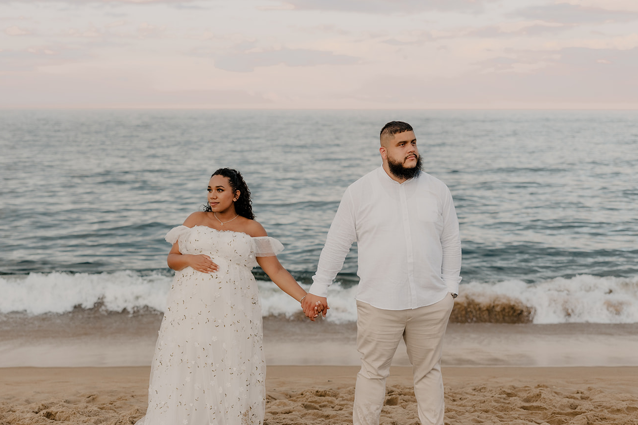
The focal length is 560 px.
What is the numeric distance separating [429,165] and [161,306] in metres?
22.2

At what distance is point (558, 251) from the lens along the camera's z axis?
13634 mm

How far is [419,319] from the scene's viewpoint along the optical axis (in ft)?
12.5

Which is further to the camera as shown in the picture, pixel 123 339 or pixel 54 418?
pixel 123 339

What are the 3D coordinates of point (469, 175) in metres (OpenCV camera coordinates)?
(6.67, -1.66, 25.47)

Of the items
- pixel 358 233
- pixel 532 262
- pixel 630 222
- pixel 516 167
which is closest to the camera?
pixel 358 233

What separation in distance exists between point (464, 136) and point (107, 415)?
145 feet

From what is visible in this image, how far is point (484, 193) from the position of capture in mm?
21165

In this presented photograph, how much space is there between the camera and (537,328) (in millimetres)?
8829

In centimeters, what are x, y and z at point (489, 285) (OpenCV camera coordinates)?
(317, 137, 1058)

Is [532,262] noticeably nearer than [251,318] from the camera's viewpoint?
No

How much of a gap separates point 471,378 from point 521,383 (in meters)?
0.57

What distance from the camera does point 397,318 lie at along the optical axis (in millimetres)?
3760

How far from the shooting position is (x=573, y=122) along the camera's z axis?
219ft

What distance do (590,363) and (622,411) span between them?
2376 millimetres

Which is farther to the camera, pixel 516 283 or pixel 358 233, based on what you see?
pixel 516 283

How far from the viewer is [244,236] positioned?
407 cm

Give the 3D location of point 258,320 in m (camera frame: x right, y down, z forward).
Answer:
(-0.45, 0.80, 4.16)

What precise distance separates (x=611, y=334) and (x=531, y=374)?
8.72 feet

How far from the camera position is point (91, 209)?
17.5m

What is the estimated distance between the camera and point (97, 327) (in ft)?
28.3

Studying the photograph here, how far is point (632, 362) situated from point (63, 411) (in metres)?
6.57

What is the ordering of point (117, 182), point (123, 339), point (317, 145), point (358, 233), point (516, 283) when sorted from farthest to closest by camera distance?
point (317, 145) → point (117, 182) → point (516, 283) → point (123, 339) → point (358, 233)
